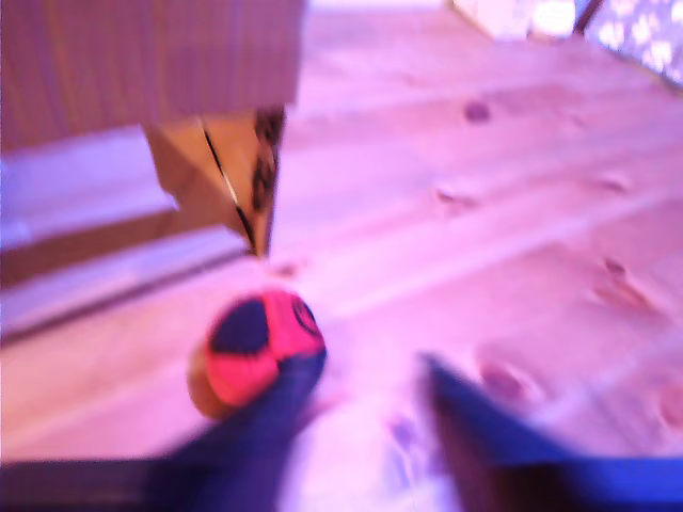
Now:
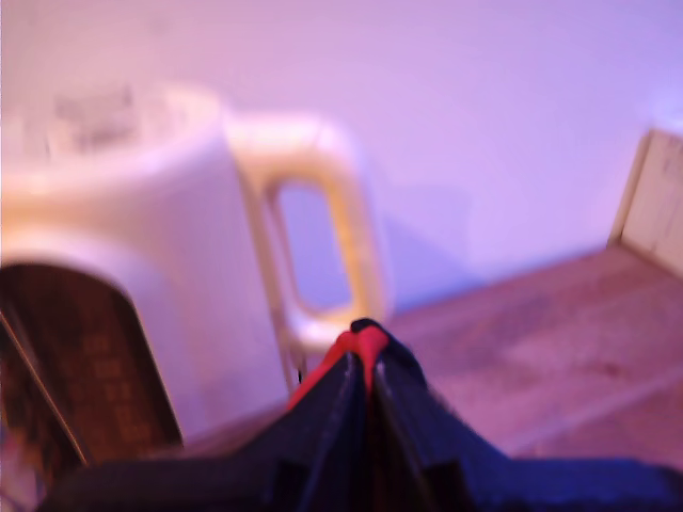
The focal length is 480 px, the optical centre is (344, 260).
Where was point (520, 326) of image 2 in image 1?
[341, 41]
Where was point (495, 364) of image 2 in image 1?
[310, 59]
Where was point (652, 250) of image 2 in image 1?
[473, 14]
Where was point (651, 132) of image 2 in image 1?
out of view
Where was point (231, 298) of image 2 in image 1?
out of view
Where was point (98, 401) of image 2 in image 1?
out of view
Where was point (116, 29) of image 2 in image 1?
out of view
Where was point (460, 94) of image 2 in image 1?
out of view
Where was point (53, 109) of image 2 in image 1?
out of view
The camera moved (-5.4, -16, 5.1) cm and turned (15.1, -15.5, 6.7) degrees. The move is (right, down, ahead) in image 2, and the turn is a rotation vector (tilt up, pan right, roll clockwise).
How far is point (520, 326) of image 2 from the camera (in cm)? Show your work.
In image 1: (341, 41)
Lens distortion: small
Corrected for the turn = (341, 41) rotated by (-15.1, 15.5, -6.7) degrees = (452, 171)
Parallax in y = 171 - 326 = -155 px
Pixels from centre = 171 - 260 = -89 px
Depth = (focal length * move down - pixels from centre * move ahead) / parallax = (480 * (-16) - (-89) * 5.1) / (-155) = (-7680 - (-453.9)) / (-155) = -7226.1 / (-155) = 46.6 cm
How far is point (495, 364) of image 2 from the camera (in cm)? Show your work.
In image 1: (310, 59)
Lens distortion: small
Corrected for the turn = (310, 59) rotated by (-15.1, 15.5, -6.7) degrees = (424, 192)
Parallax in y = 192 - 364 = -172 px
Pixels from centre = 192 - 260 = -68 px
Depth = (focal length * move down - pixels from centre * move ahead) / parallax = (480 * (-16) - (-68) * 5.1) / (-172) = (-7680 - (-346.8)) / (-172) = -7333.2 / (-172) = 42.6 cm
